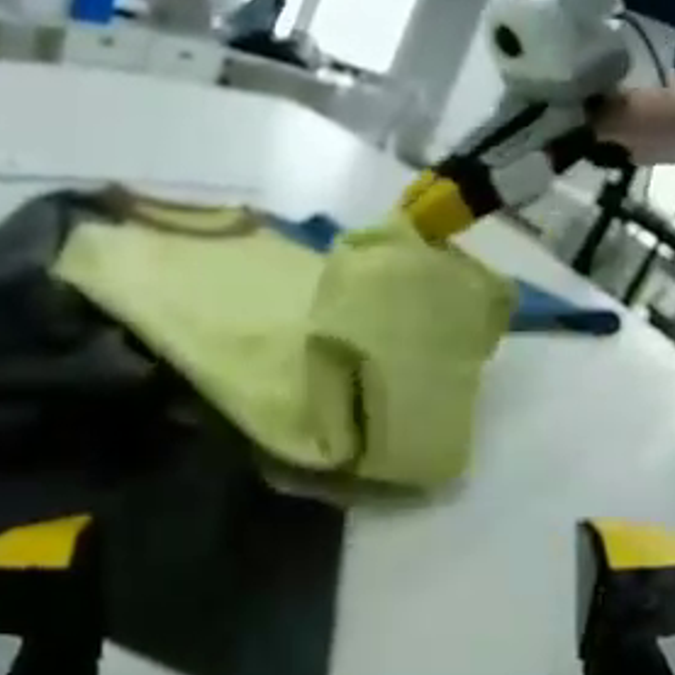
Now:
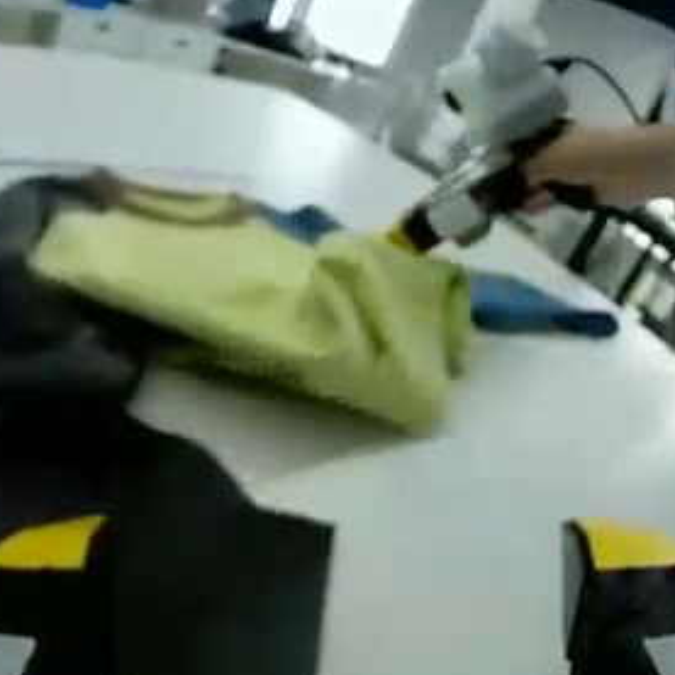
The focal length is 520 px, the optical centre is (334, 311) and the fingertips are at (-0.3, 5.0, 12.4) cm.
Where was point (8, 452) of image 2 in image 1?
[41, 447]
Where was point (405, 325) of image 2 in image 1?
[421, 320]
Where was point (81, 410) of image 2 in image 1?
[107, 409]
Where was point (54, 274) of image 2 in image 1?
[76, 283]
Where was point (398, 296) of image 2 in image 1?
[414, 291]
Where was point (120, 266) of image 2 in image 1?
[138, 276]
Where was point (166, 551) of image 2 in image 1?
[187, 535]
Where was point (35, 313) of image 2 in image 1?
[60, 319]
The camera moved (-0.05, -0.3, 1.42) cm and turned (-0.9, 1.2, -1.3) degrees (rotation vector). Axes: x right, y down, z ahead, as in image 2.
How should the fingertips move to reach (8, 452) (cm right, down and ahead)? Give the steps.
In image 1: (41, 447)
Lens distortion: too large to triangulate
Depth by eye ≈ 14.3 cm
Right of the camera ≈ -10.8 cm
Down from the camera ≈ 4.7 cm
From the fingertips = (right, down, depth) - fingertips = (-10.8, 4.7, 14.3) - (-0.3, 5.0, 12.4) = (-10.5, -0.3, 1.9) cm
Between the fingers? no
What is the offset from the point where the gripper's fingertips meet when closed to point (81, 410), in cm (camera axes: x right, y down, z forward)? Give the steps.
In image 1: (107, 409)
Lens distortion: too large to triangulate
Depth by eye ≈ 16.3 cm
Right of the camera ≈ -8.8 cm
Down from the camera ≈ 3.4 cm
From the fingertips = (right, down, depth) - fingertips = (-8.8, 3.4, 16.3) - (-0.3, 5.0, 12.4) = (-8.5, -1.6, 3.9) cm
Between the fingers? no
